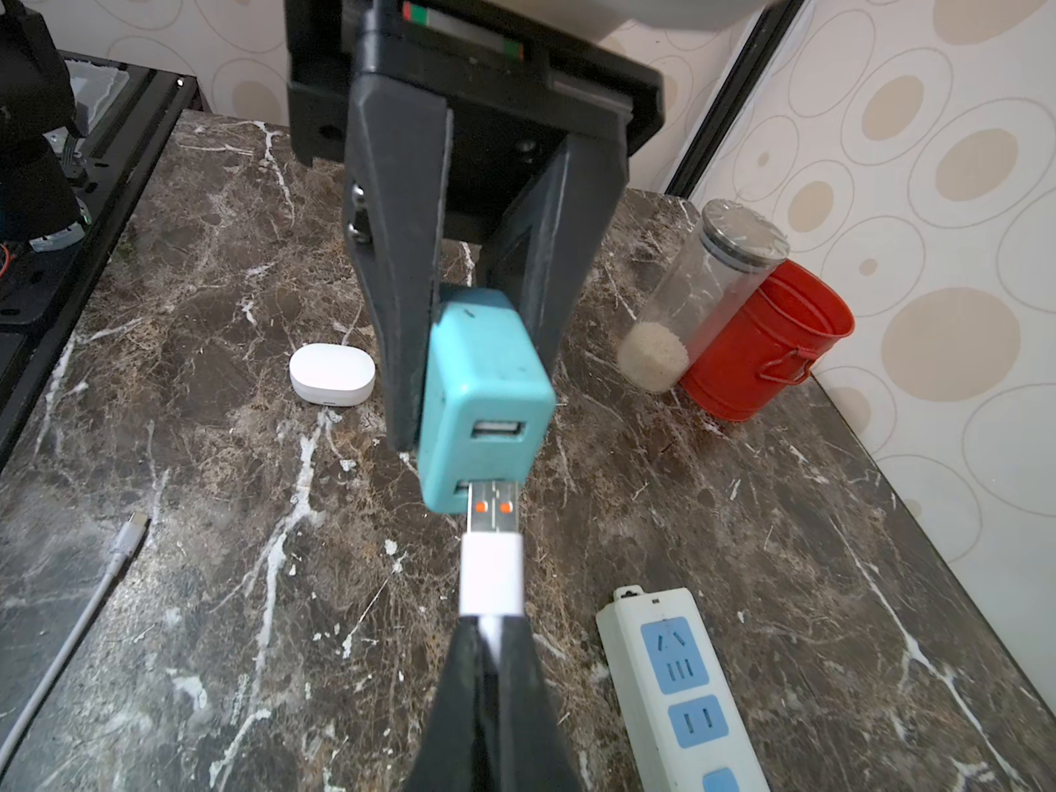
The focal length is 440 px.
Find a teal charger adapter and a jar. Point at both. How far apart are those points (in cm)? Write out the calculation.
Teal charger adapter: at (489, 399), depth ≈ 9.3 cm
Jar: at (736, 245), depth ≈ 31.4 cm
Offset in the image plane ≈ 20.0 cm
Depth offset = 31.4 - 9.3 = 22.1 cm
Straight-line distance = √(offset in the image plane² + depth offset²) = √(20.0² + 22.1²) = 29.8 cm
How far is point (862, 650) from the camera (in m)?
0.33
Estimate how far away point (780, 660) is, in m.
0.31
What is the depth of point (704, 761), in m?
0.23
